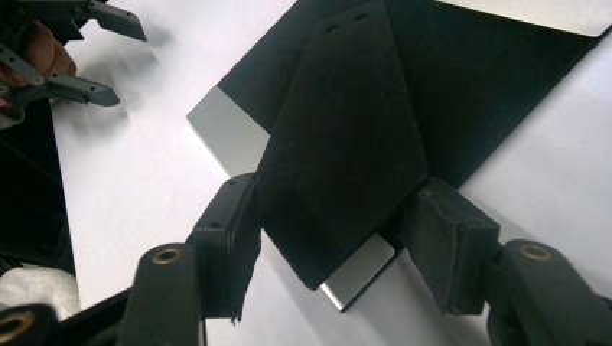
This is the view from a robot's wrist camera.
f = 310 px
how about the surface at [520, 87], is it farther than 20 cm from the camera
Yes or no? no
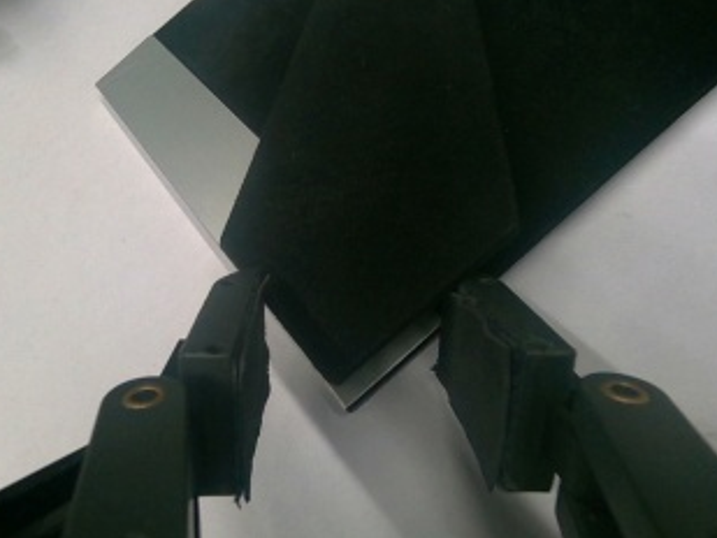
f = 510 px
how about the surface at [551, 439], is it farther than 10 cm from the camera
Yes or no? no
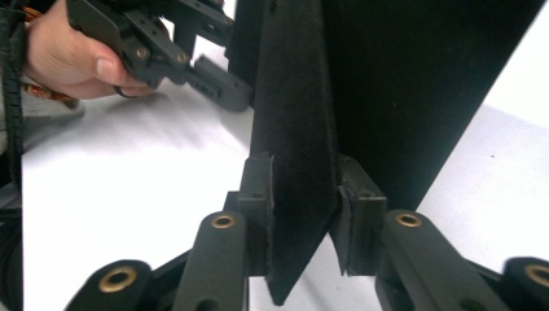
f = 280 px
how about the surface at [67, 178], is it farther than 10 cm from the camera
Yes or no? yes
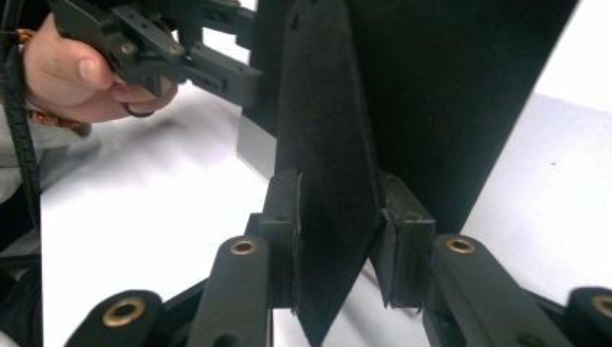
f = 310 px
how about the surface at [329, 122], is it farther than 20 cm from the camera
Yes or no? no
